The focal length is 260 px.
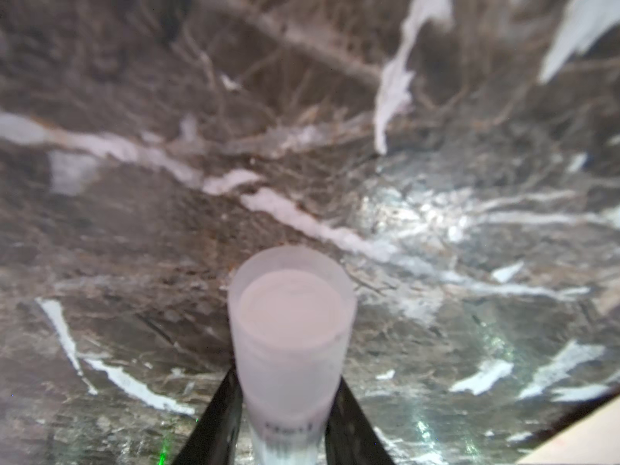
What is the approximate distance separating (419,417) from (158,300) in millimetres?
121

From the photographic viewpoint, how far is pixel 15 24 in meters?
0.034

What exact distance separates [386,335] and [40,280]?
100 millimetres

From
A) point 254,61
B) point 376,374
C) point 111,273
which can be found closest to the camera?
point 254,61

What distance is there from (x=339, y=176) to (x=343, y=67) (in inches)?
0.70

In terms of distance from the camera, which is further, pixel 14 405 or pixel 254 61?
pixel 14 405

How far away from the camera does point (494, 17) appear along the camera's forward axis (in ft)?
0.136

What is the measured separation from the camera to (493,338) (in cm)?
8.9

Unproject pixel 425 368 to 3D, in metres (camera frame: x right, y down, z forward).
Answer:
(0.040, 0.045, 0.098)

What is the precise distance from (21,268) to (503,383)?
0.525ft

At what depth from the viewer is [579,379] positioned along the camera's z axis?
10.8cm

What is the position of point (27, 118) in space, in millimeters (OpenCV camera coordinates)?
(-51, -19, 41)

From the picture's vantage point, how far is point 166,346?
3.21 inches

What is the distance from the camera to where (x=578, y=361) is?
10.0cm

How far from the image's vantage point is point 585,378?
4.23 inches

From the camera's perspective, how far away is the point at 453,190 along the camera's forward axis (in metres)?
0.058

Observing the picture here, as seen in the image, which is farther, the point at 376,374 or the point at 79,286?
the point at 376,374

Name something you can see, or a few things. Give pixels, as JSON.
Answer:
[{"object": "pale glue stick", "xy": [291, 322]}]
